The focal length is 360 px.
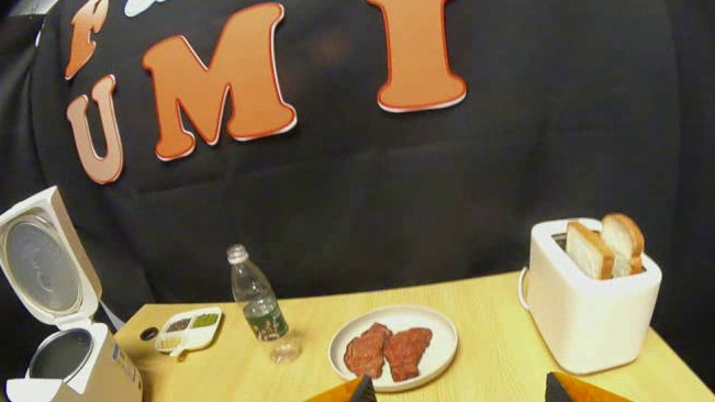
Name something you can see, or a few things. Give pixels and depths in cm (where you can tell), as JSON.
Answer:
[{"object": "rice cooker", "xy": [76, 387]}, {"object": "table", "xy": [509, 348], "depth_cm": 42.6}]

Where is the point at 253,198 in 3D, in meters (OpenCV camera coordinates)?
(-0.215, -0.009, 0.692)

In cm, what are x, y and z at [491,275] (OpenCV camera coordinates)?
(26.7, 17.1, 65.6)

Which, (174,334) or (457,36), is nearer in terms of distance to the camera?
(457,36)

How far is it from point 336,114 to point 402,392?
1.679 feet

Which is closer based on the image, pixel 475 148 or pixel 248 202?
pixel 475 148

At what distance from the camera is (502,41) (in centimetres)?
51.2

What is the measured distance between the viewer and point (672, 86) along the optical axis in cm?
44.8

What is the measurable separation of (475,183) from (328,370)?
439 mm

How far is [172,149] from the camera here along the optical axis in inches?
26.96

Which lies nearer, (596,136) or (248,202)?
(596,136)

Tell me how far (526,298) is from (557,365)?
0.629 feet

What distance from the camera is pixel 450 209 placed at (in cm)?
62.7

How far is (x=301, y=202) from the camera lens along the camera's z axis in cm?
67.7

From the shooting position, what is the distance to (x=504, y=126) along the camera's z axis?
560 millimetres

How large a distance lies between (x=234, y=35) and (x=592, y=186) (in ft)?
2.532

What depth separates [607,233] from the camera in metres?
0.331

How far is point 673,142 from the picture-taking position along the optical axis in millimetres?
483
